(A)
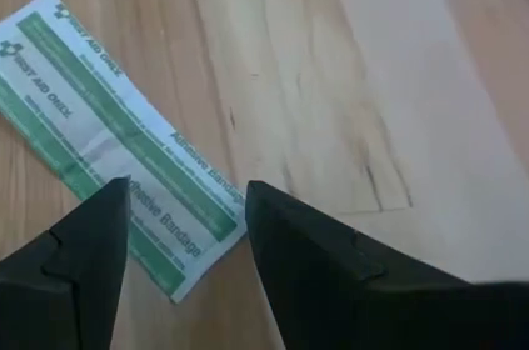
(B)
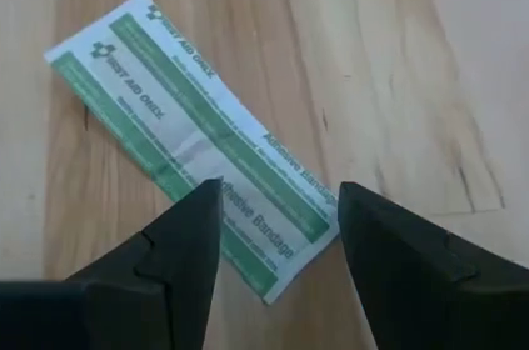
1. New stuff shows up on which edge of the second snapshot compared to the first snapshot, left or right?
left
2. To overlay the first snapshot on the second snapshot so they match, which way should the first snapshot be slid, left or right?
right
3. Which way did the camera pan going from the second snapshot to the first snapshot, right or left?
right
